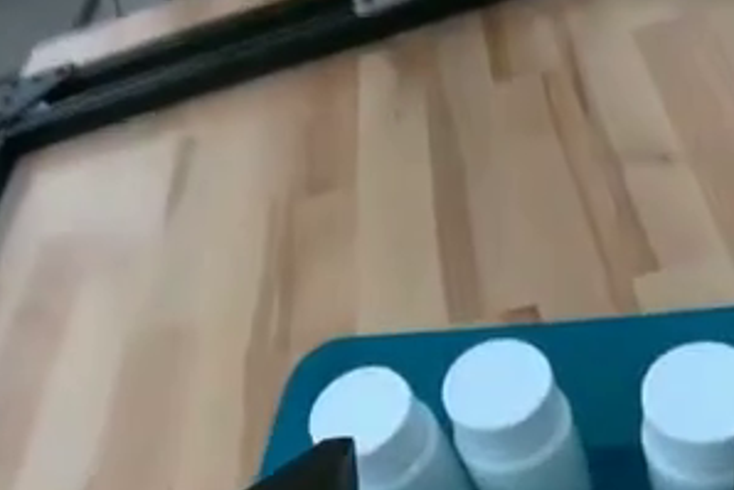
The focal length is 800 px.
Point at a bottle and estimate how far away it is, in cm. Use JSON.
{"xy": [511, 417], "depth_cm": 25.4}
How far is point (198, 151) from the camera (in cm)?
59.6
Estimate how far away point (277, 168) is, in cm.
54.9
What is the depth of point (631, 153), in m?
0.47
